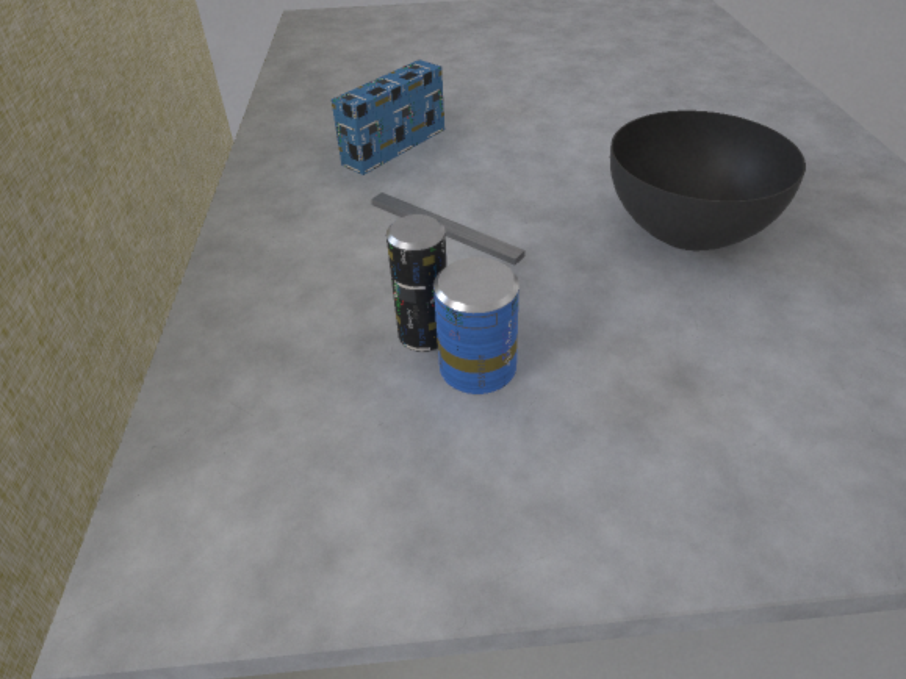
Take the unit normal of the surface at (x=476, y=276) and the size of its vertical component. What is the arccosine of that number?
0 degrees
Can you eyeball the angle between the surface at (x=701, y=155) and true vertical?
28 degrees
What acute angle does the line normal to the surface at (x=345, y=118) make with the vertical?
90 degrees
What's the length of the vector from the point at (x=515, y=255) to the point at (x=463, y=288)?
21.1 cm
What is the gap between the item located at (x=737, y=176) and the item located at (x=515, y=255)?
12.2 cm
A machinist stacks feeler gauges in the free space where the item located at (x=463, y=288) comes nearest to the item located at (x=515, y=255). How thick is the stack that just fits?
12.9 cm
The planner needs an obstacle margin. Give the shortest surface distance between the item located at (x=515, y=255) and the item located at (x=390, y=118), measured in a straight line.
6.7 cm
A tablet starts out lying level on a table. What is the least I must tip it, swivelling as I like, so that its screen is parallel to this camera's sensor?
46 degrees
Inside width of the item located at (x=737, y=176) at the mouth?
20.2 cm
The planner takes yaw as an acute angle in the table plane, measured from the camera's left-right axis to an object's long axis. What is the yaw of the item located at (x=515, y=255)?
38 degrees
